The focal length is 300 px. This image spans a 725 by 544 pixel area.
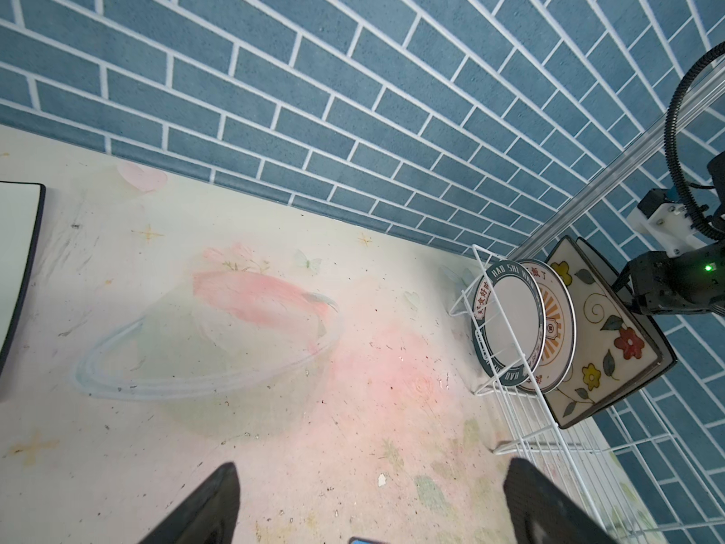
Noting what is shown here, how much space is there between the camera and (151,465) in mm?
235

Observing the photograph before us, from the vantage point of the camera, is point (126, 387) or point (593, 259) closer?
point (126, 387)

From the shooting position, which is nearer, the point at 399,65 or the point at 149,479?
the point at 149,479

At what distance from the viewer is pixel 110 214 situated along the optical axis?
0.359 meters

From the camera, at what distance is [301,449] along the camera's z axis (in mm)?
294

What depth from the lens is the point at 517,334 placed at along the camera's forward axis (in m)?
0.443

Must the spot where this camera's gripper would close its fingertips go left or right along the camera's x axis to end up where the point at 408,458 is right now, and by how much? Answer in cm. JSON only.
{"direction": "right", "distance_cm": 5.3}

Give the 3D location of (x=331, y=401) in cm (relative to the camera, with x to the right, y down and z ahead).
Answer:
(-3.5, 14.0, 34.2)

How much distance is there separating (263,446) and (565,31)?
25.24 inches

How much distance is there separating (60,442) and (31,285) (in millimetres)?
139

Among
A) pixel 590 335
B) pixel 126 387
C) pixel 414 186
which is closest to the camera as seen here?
pixel 126 387

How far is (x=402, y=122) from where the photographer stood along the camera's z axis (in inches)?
19.64

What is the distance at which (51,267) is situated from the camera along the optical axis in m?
0.296

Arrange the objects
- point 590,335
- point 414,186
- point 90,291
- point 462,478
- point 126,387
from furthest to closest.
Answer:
point 414,186 > point 590,335 > point 462,478 > point 90,291 > point 126,387

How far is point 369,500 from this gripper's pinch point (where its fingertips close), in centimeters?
25.9

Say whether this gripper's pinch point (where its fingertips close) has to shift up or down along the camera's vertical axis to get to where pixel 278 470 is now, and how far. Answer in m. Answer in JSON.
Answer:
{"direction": "down", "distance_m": 0.115}

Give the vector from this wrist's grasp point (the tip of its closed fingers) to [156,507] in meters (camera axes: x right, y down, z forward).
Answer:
(-0.157, 0.107, 0.132)

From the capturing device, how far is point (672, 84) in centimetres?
57.4

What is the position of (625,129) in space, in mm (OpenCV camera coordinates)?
(539, -267, 627)

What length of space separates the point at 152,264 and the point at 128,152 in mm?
193

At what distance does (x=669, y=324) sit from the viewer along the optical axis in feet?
1.842

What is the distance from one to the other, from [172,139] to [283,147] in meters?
0.145

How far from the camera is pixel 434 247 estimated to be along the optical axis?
0.749 meters

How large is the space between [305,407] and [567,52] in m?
0.607

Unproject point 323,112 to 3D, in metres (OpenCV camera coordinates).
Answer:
(-0.055, -0.212, 0.462)

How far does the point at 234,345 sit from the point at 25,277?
17.7cm
